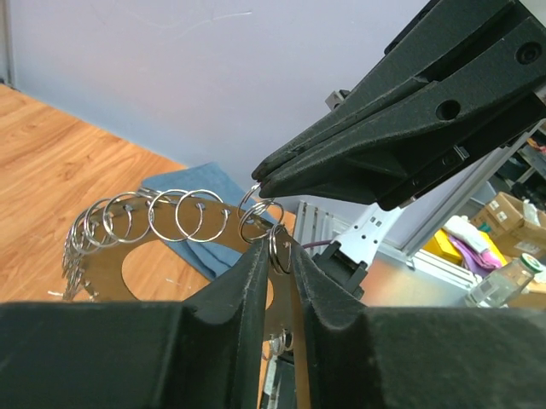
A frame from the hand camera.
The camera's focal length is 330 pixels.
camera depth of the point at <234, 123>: 72.7 centimetres
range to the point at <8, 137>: 59.0 centimetres
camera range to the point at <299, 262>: 11.3 centimetres
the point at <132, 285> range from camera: 47.8 centimetres
